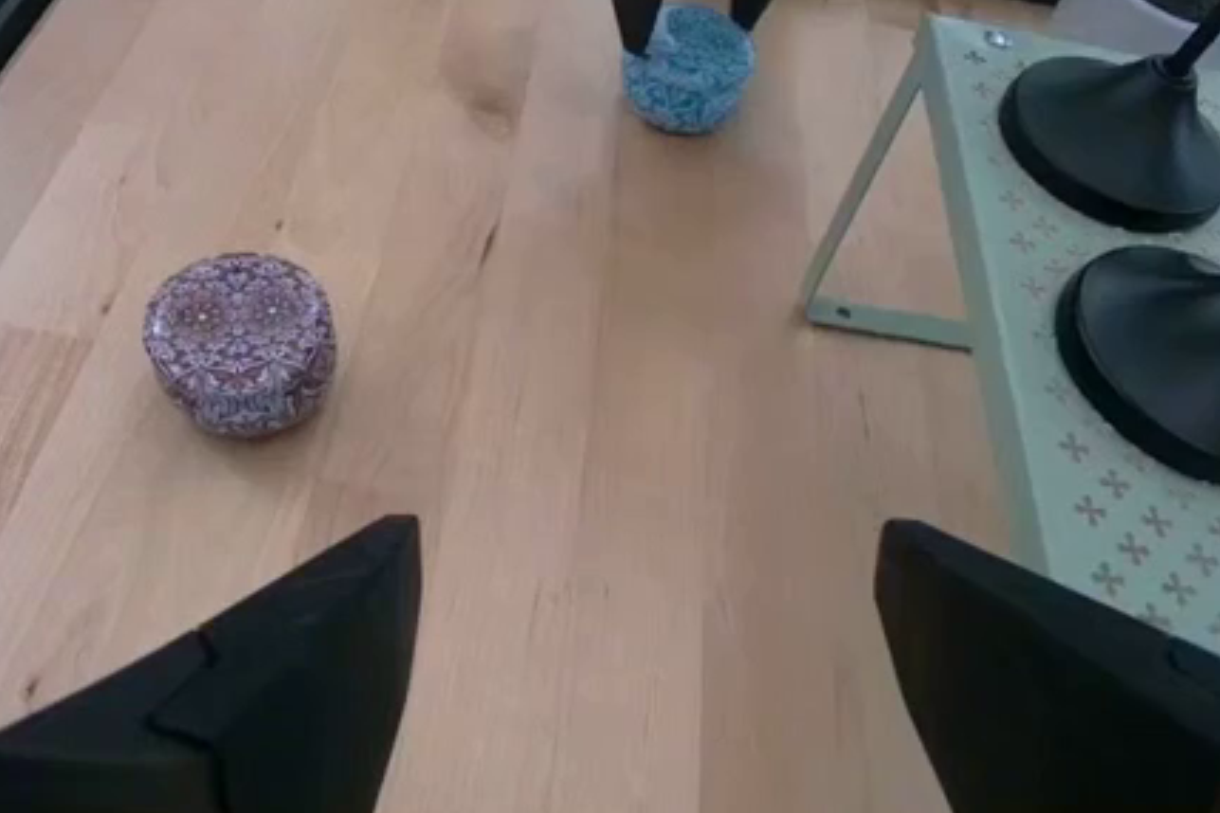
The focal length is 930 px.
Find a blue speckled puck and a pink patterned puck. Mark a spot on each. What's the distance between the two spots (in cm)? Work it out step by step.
Blue speckled puck: pixel (686, 78), depth ~ 42.7 cm
Pink patterned puck: pixel (240, 334), depth ~ 30.2 cm
Difference in the image plane ~ 20.6 cm
Depth difference = 42.7 - 30.2 = 12.5 cm
Total distance = sqrt(difference in the image plane**2 + depth difference**2) = sqrt(20.6**2 + 12.5**2) = 24.1 cm
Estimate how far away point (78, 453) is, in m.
0.314
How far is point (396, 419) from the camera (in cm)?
34.0
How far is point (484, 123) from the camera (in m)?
0.437
